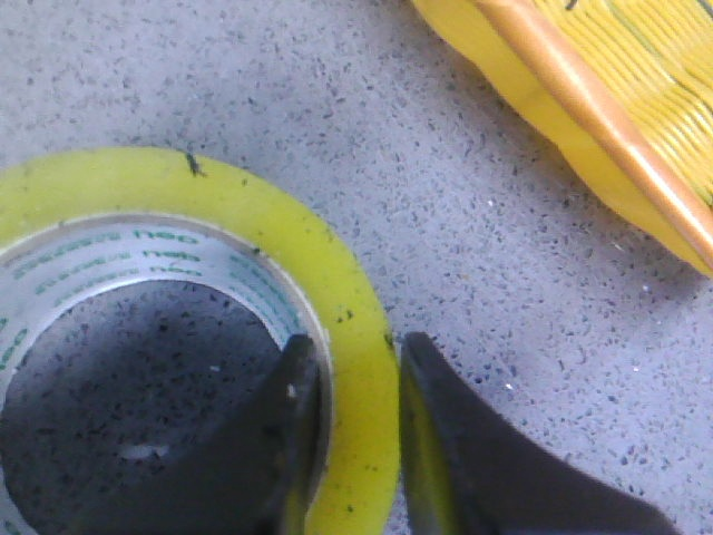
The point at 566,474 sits sixty-four millimetres from the camera.
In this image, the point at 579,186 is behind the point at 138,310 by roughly fifty-five millimetres.
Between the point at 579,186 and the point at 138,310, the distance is one hundred fifty-eight millimetres.
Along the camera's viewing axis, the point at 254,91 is one hundred eighty-five millimetres out.
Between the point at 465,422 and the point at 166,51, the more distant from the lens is the point at 166,51.
